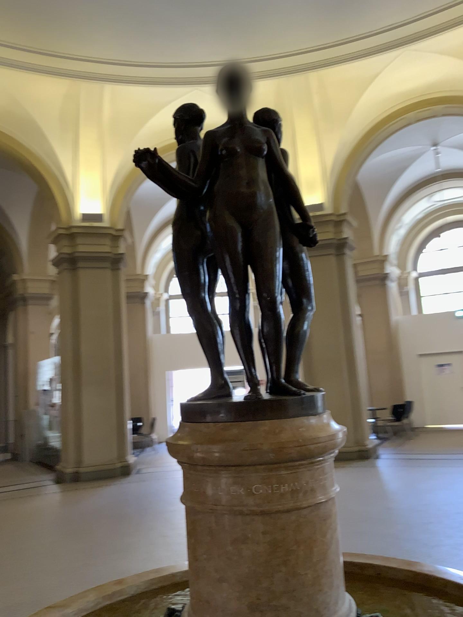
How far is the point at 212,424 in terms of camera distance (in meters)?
1.38

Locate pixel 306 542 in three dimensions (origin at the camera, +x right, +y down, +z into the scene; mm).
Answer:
(191, 610, 1334)

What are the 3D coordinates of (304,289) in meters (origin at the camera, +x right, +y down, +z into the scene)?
(0.24, -0.06, 1.71)

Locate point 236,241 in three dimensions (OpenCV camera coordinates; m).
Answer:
(0.01, -0.18, 1.44)

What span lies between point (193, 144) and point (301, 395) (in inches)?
33.3

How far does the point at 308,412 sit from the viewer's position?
1.40m

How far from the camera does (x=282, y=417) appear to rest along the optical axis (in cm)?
137

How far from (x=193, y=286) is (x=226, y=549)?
0.75 meters

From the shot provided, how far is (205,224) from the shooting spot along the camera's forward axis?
1.62 metres

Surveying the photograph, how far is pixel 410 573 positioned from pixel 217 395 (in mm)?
1259

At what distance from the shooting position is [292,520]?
1328mm

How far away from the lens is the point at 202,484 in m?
1.39

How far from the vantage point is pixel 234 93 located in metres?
1.48

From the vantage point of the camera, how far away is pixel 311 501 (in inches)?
53.6

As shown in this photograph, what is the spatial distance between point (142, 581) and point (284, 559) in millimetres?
1157

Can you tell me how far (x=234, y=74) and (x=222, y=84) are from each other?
5 centimetres

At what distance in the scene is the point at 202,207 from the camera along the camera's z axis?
1.58 m
